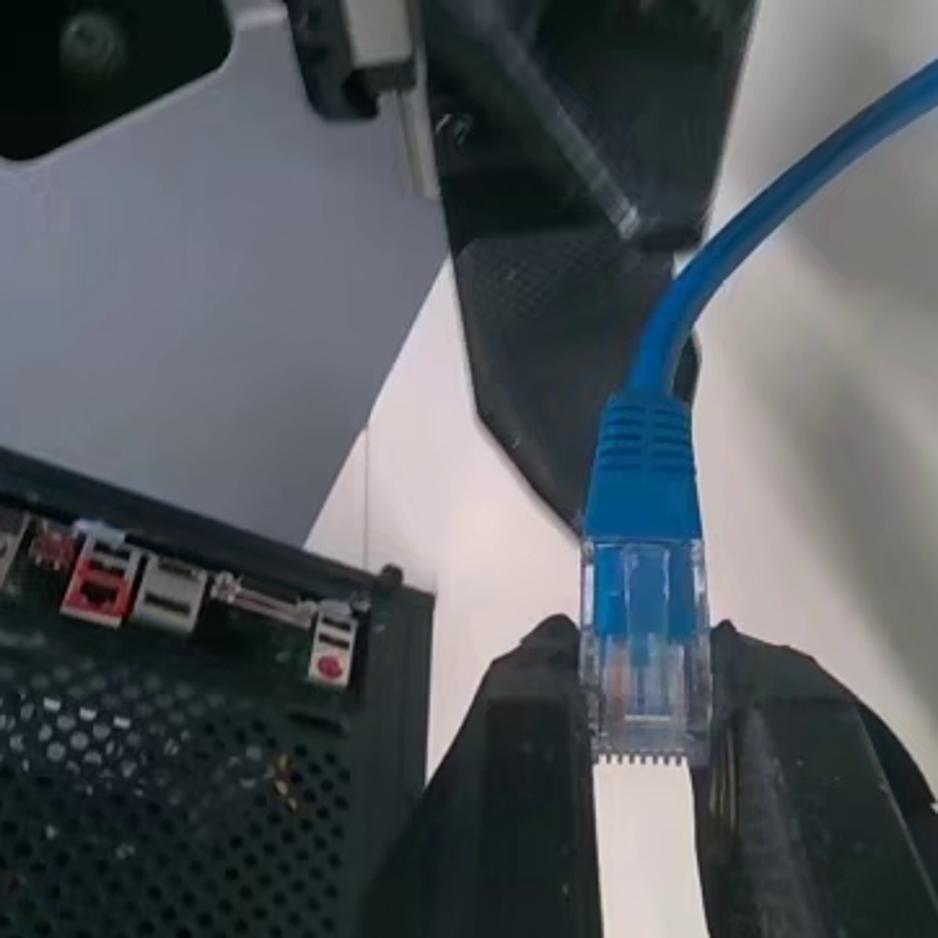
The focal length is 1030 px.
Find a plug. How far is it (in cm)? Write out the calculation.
Location: (646, 649)
Opposite edges: (646, 395), (646, 757)
Size in the image = 757 - 395 = 362 px
Physical size ≈ 3.1 cm
Depth = focal length * physical size / size in the image = 1030 * 3.1 / 362 = 8.8 cm
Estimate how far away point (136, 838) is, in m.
0.291
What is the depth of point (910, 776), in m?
0.073
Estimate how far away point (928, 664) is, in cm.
16.7
